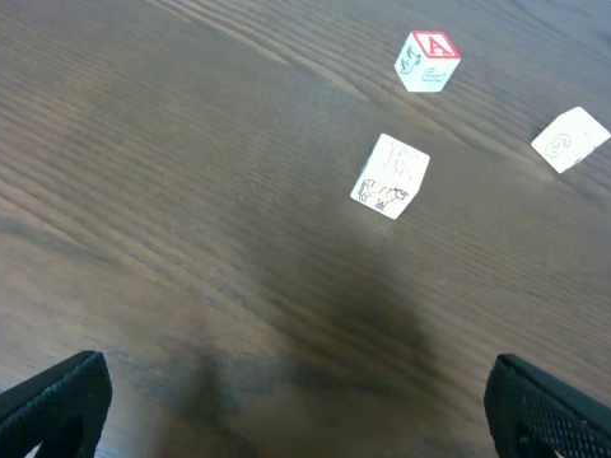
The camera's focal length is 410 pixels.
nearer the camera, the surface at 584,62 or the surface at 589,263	The surface at 589,263
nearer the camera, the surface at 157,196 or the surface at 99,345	The surface at 99,345
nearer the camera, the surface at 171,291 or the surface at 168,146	The surface at 171,291
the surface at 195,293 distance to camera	192 millimeters
